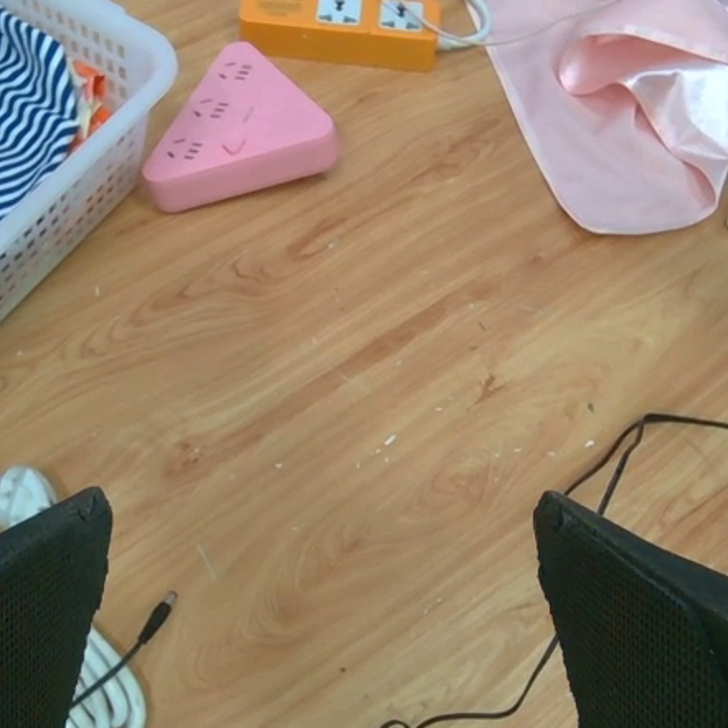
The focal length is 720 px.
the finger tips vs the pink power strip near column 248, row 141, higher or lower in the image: lower
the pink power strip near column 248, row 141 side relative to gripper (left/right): left
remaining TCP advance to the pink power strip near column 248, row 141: 36.8 cm
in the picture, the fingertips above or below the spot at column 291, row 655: above
